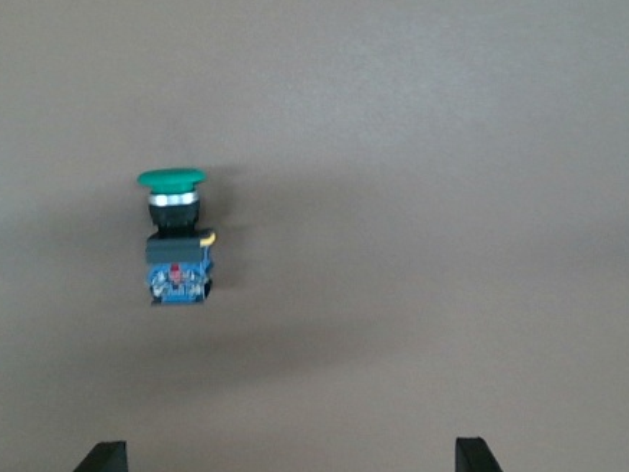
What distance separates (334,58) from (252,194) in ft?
0.319

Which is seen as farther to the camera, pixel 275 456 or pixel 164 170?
pixel 275 456

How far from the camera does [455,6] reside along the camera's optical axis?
0.333 meters

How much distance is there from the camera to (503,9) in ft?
1.092

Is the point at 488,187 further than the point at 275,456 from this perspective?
No

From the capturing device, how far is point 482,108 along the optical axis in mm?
343

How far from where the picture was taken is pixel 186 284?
0.334 meters

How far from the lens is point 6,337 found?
368 mm

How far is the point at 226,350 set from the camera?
0.369 metres

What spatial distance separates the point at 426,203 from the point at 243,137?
0.399ft

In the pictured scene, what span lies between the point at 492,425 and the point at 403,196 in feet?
0.560

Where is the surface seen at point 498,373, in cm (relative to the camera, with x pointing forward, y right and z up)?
(37.0, 12.4, -9.3)

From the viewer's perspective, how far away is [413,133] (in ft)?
1.132

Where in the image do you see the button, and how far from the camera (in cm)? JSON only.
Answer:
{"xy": [174, 241], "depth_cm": 33.2}

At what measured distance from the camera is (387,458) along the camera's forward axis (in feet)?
1.249

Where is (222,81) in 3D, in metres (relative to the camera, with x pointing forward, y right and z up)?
(0.341, -0.056, 0.094)

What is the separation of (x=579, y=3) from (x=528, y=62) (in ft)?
0.147
